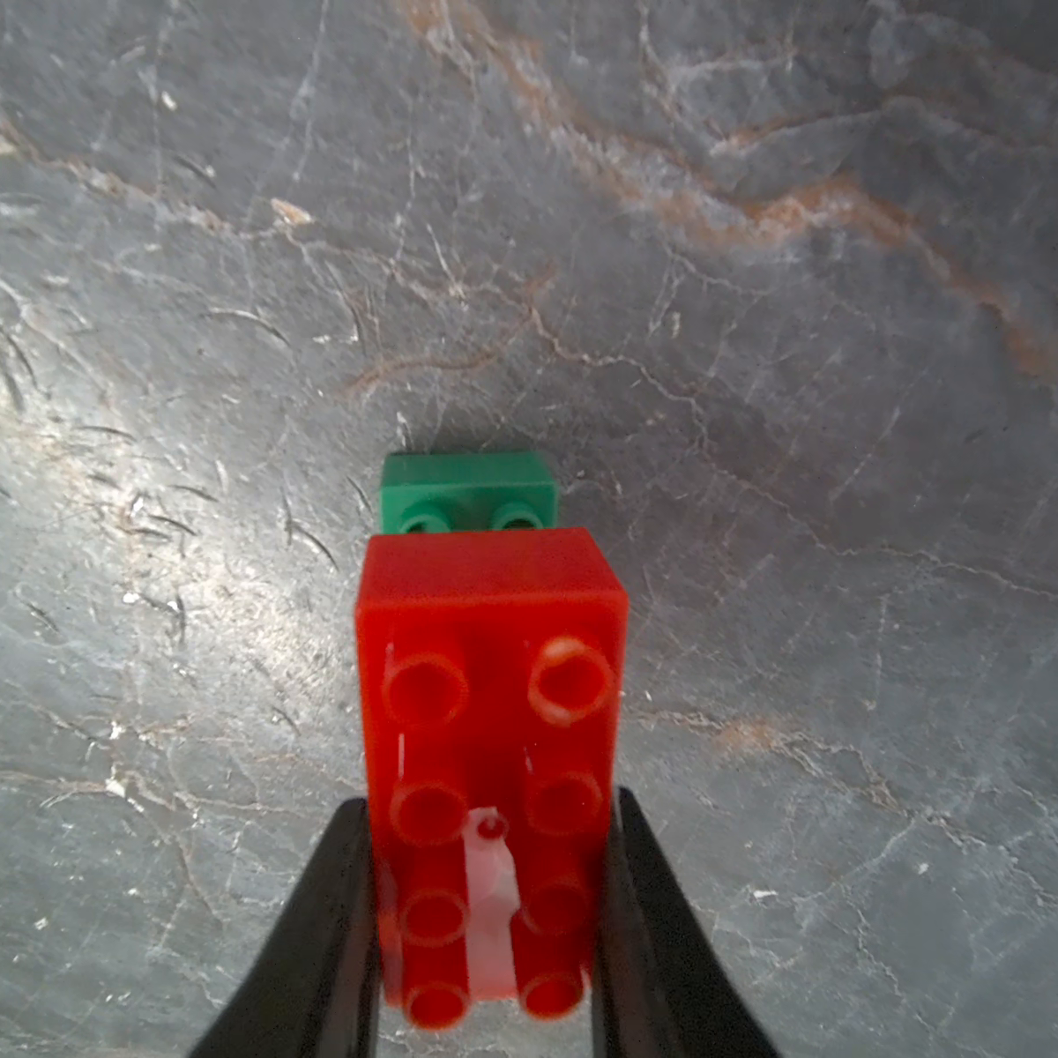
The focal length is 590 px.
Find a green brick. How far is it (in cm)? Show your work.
Pixel: (441, 494)
Opposite edges: (380, 494), (556, 490)
Size in pixels = sqrt((556 - 380)^2 + (494 - 490)^2) = 176 px
Physical size ≈ 3.2 cm
Distance = focal length * physical size / size in pixels = 590 * 3.2 / 176 = 10.7 cm
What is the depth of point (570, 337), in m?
0.114
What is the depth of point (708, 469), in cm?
12.6
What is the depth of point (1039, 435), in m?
0.130
